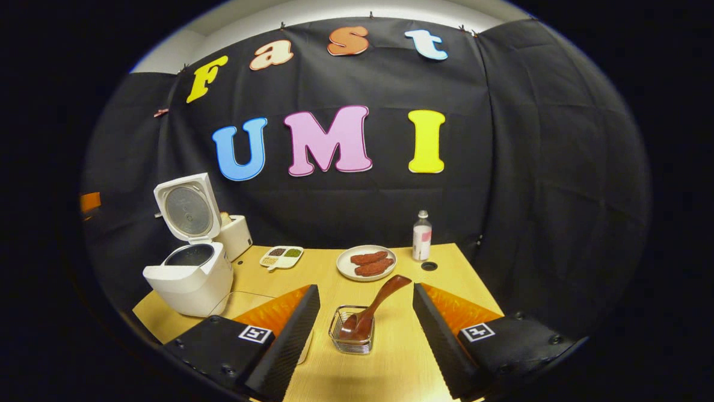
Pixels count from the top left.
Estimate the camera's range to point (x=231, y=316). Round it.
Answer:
14 inches.
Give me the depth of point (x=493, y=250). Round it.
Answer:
28 inches.
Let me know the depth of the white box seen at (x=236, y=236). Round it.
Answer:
27 inches.
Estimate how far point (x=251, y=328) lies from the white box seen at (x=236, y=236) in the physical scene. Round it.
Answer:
31 inches.
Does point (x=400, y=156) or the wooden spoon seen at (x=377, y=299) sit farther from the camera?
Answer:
Point (x=400, y=156).
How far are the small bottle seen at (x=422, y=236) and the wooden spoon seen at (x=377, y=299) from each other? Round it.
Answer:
13 inches.
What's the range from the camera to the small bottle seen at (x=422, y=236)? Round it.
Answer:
22 inches.
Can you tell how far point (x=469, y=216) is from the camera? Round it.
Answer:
31 inches.
